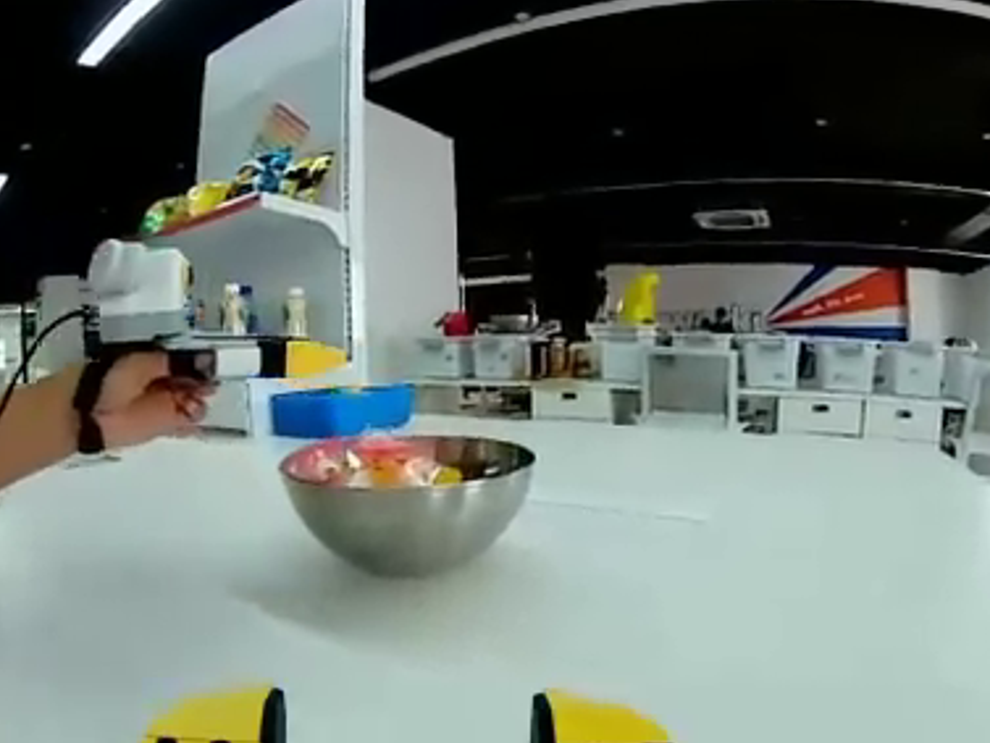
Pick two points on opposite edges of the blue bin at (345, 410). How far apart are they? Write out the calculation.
True size ≈ 31.9 cm
Edge pixels: (275, 417), (413, 407)
Apparent size = sqrt((413 - 275)^2 + (417 - 407)^2) = 138 px
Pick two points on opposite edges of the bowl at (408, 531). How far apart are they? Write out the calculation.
True size ≈ 15.9 cm
Edge pixels: (295, 506), (521, 506)
Apparent size = 521 - 295 = 226 px
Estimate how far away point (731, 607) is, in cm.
32.4
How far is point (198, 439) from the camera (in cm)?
114.9
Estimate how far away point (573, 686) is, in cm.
26.2
